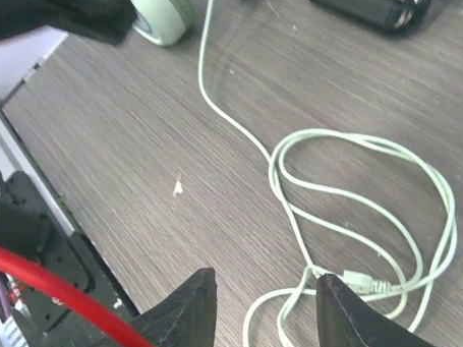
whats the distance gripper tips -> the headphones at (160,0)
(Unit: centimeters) Something like 36.5 centimeters.
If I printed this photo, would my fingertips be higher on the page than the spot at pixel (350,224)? No.
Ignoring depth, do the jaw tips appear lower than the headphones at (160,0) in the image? Yes.
